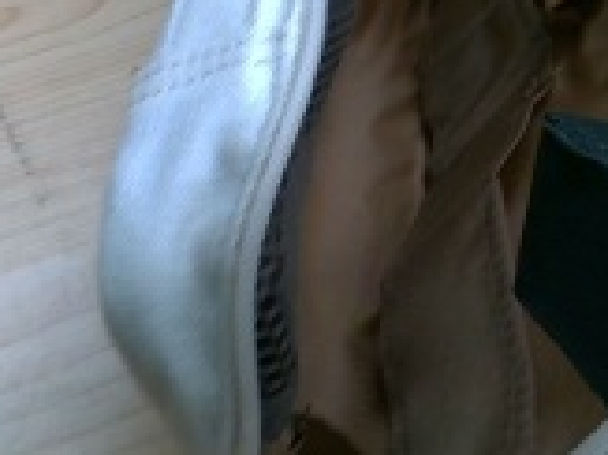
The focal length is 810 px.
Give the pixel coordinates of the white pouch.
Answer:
(240,169)

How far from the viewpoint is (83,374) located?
0.20 meters

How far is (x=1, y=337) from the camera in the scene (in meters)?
0.20

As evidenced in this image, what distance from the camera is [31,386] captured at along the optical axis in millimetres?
192

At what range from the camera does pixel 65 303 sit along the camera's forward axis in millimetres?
207

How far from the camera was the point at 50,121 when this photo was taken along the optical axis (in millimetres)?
239

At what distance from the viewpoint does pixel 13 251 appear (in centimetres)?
21.1

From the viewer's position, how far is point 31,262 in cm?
21.1
